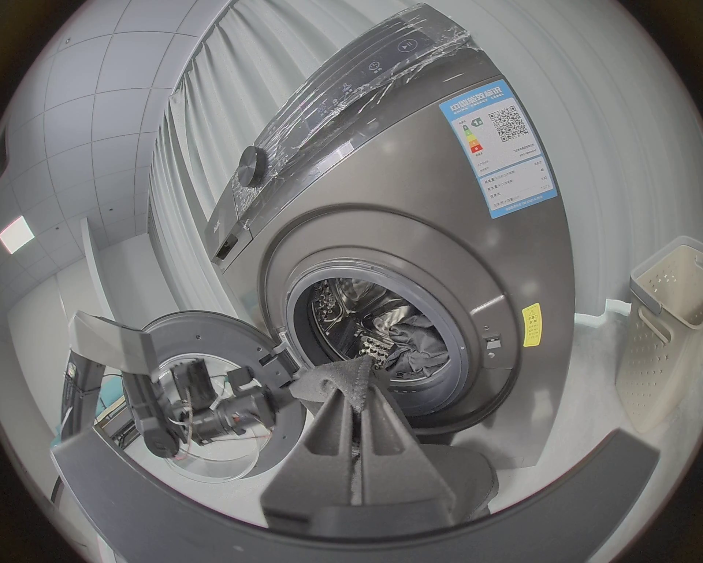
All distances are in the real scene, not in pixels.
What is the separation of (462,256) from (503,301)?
67 millimetres

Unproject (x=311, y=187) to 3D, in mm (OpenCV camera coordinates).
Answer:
(-48, -111, 209)

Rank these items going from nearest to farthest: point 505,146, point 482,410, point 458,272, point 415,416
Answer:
point 505,146, point 458,272, point 482,410, point 415,416

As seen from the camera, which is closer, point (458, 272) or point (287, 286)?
point (458, 272)

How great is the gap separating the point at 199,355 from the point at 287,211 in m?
0.343

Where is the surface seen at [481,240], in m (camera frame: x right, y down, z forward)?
(0.120, -0.037, 0.154)

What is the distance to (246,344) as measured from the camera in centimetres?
35.3

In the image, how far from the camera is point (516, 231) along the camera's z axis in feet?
0.439

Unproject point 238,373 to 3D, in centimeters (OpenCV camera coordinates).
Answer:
(-22.9, 18.7, 32.6)

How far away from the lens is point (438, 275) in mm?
194

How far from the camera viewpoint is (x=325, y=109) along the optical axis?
0.157 metres

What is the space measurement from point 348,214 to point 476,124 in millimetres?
155

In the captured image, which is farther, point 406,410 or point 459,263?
point 406,410

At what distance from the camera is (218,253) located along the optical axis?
38.0 centimetres

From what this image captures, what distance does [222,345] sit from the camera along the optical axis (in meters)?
0.333

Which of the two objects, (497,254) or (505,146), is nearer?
(505,146)

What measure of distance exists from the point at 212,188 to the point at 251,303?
3.784 ft

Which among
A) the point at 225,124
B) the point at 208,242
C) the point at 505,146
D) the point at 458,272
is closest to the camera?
the point at 505,146

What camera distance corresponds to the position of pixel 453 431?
27.1 centimetres

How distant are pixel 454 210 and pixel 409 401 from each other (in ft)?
1.166

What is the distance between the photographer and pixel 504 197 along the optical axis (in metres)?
0.128

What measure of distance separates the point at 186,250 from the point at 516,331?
2007mm

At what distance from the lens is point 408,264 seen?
0.679 feet
